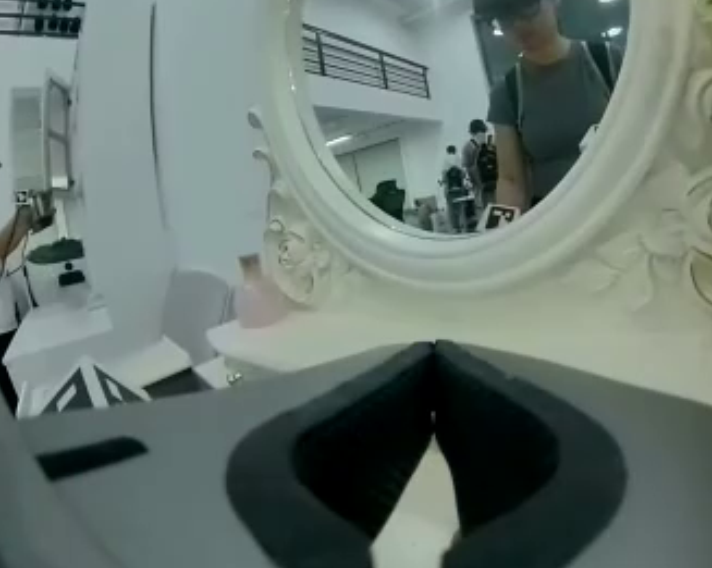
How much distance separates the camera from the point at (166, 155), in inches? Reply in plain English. The point at (166, 155) lies at roughly 37.5 inches from the camera.
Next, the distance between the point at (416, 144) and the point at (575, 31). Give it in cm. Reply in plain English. The point at (575, 31) lies at a distance from the point at (416, 144) of about 20.8 centimetres.
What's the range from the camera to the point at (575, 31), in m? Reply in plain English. The depth of the point at (575, 31) is 0.180 metres.
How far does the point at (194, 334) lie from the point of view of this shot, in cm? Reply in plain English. The point at (194, 334) lies at roughly 84.2 centimetres from the camera.
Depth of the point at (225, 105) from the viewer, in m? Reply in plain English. In camera coordinates, the point at (225, 105) has a depth of 0.616 metres.
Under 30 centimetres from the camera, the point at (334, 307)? no
